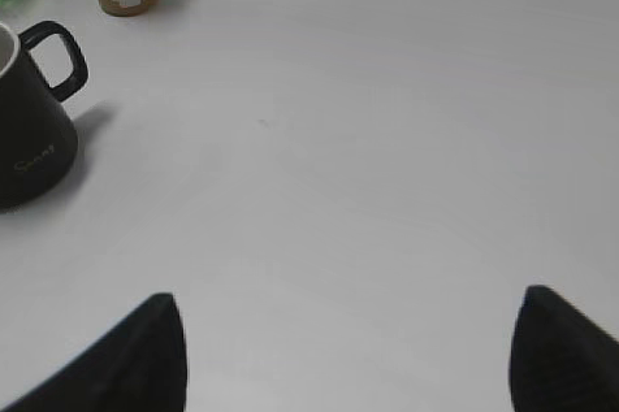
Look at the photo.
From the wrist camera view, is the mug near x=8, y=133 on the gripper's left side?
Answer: yep
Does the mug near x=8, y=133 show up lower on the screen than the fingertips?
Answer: nope
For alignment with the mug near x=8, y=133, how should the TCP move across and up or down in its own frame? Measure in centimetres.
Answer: left: 19.3 cm, then down: 3.9 cm
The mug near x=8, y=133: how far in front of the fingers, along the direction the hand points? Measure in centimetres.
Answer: 26.1 cm
